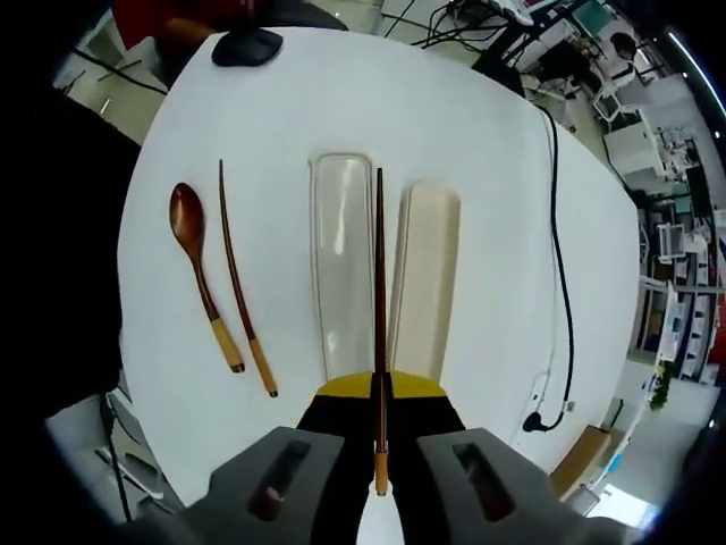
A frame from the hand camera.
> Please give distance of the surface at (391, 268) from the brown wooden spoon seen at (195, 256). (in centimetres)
18.6 centimetres
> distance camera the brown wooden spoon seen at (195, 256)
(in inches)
6.9 inches
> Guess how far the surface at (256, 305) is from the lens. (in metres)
0.195 metres
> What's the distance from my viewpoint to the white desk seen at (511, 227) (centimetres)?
25.8 centimetres
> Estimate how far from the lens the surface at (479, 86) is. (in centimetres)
25.4 centimetres
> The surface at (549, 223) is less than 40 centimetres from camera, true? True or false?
true
